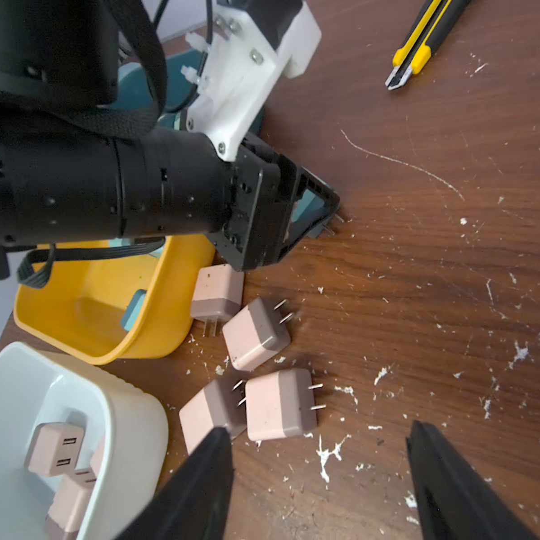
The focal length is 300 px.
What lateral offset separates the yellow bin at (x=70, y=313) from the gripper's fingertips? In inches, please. left: 12.7
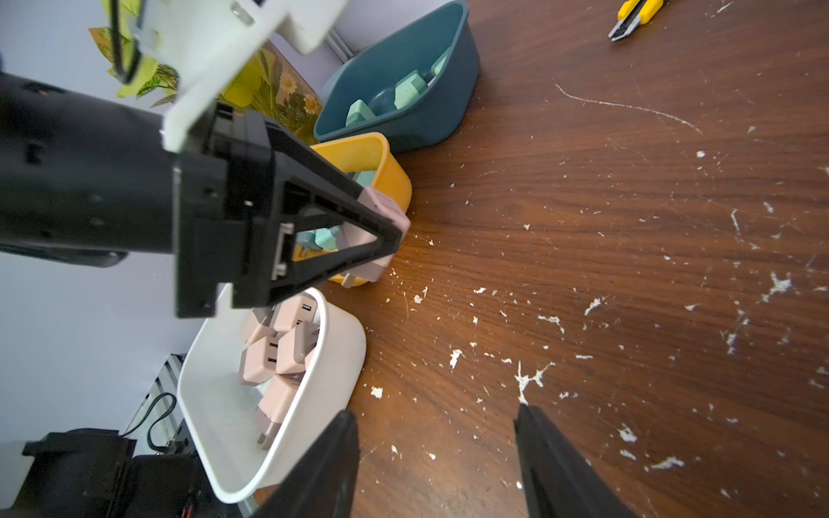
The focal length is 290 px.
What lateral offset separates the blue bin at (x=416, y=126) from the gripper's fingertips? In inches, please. left: 0.6
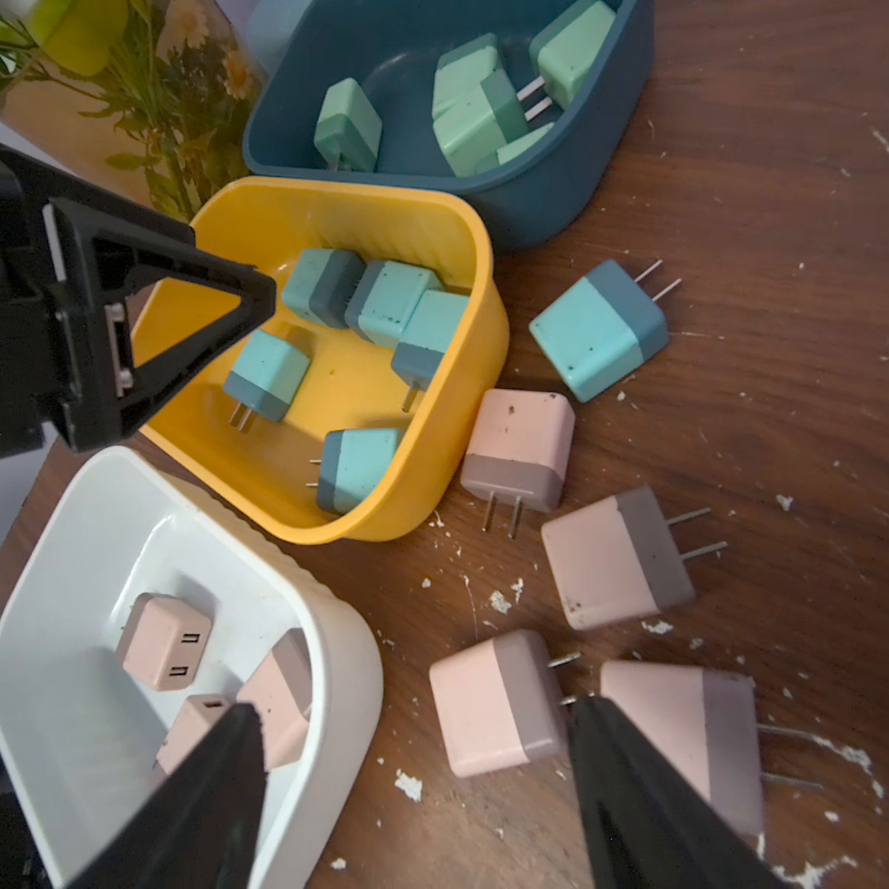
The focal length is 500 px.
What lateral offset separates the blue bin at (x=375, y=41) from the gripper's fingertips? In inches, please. left: 0.9
